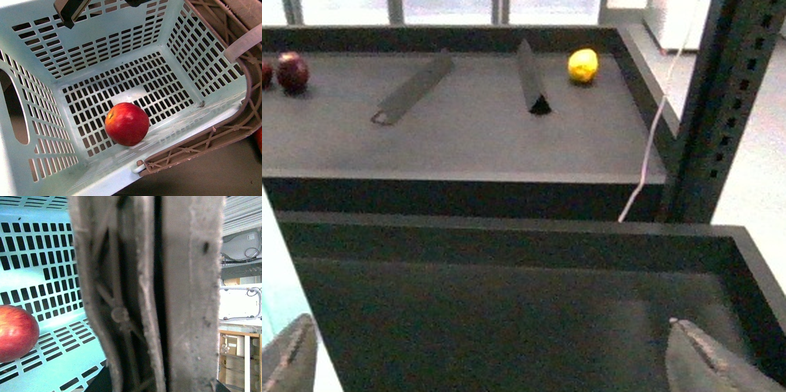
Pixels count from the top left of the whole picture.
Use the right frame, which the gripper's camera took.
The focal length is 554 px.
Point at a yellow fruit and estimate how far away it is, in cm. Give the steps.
Position in the image: (581, 67)
Opposite edges: (583, 49), (583, 85)
Size in pixels = 85 - 49 = 36 px
Actual size ≈ 8.8 cm
Depth = focal length × actual size / size in pixels = 554 × 8.8 / 36 = 135.4 cm
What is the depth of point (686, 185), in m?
0.769
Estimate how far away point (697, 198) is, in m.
0.763
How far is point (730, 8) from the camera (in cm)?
62.3
